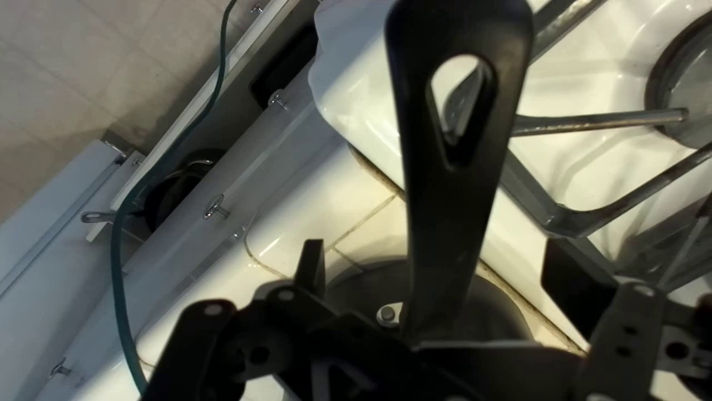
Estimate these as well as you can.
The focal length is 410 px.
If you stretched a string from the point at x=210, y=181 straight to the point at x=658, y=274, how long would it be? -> 637 mm
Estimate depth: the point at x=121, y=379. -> 354 mm
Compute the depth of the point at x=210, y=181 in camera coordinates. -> 709 mm
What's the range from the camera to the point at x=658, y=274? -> 283 mm
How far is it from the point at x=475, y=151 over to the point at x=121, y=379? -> 380 mm
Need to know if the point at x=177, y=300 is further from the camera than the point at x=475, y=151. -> yes
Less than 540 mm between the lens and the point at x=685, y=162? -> yes
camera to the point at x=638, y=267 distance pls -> 312 mm
